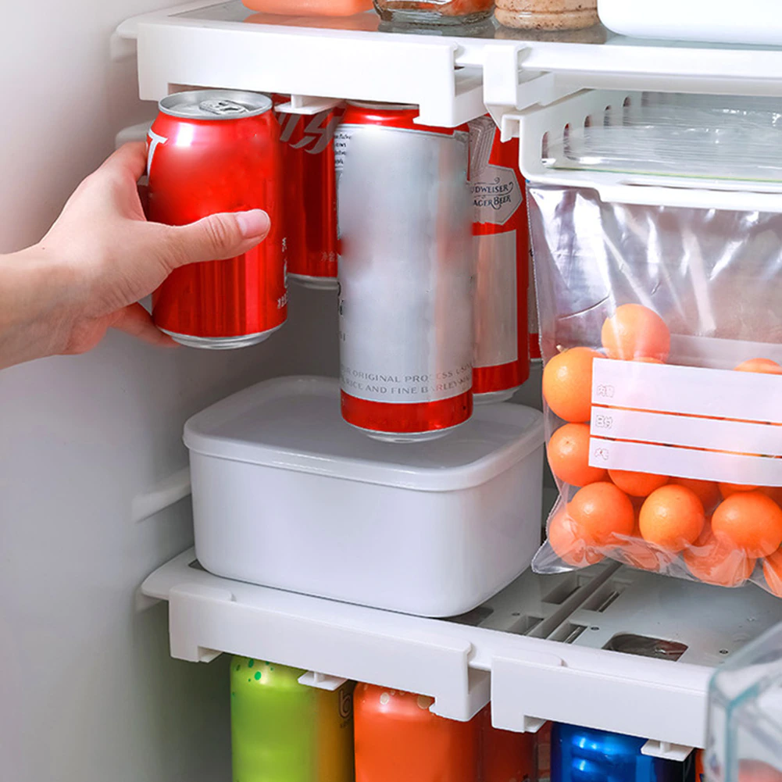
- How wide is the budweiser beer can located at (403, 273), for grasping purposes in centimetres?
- 6.4 cm.
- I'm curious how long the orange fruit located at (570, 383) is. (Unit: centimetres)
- 3.4 cm.
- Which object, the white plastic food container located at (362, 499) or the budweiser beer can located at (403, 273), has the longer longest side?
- The white plastic food container.
